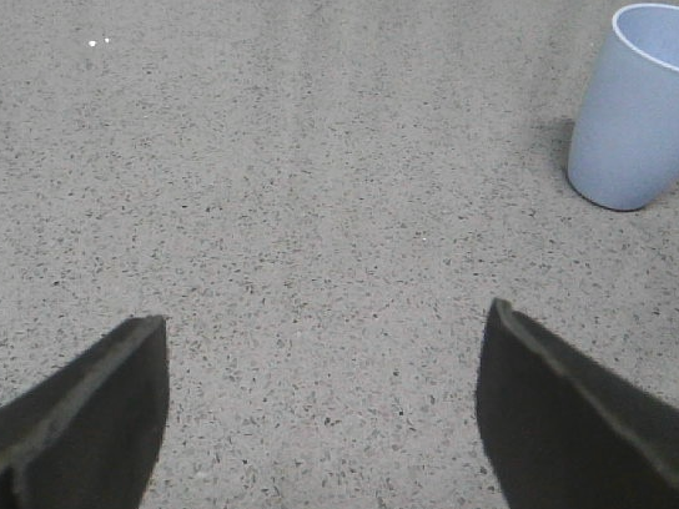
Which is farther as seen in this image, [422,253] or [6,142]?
[6,142]

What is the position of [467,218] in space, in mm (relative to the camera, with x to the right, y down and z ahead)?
(77, -21, 369)

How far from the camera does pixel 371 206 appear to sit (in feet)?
1.201

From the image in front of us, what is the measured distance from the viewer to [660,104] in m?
0.319

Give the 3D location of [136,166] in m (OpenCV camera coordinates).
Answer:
(-0.124, -0.054, 0.368)

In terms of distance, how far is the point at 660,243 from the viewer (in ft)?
1.219

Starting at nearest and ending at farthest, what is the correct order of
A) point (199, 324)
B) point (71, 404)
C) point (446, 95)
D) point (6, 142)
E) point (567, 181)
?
1. point (71, 404)
2. point (199, 324)
3. point (6, 142)
4. point (567, 181)
5. point (446, 95)

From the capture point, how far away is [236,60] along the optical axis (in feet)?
1.504

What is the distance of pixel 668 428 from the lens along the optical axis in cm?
7.6

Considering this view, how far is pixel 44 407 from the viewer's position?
0.256 ft

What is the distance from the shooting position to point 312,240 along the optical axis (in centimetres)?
34.3

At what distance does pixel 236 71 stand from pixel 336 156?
11.7 cm

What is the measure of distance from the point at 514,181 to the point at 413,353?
0.509ft

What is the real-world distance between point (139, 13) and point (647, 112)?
387mm

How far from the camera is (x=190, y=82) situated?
0.432m

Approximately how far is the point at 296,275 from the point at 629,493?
25.8 centimetres

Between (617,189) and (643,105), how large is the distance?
6.2 centimetres

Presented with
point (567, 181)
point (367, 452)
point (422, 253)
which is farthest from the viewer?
point (567, 181)

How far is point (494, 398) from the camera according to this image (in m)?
0.109

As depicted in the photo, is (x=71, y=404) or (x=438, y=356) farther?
(x=438, y=356)

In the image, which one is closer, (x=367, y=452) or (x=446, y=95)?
(x=367, y=452)

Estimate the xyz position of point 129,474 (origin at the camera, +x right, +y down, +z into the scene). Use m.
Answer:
(-0.032, 0.033, 0.096)

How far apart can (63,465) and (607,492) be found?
66 millimetres
